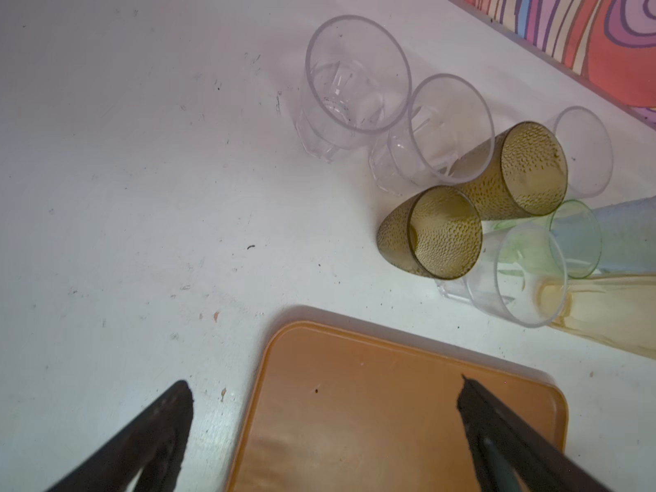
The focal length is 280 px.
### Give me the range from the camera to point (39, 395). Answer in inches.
8.2 in

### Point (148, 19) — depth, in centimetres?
24.2 cm

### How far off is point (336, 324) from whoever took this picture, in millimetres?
278 mm

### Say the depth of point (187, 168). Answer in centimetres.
24.5 cm

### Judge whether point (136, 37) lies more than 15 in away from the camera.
no

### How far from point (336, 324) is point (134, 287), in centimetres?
18.2 cm

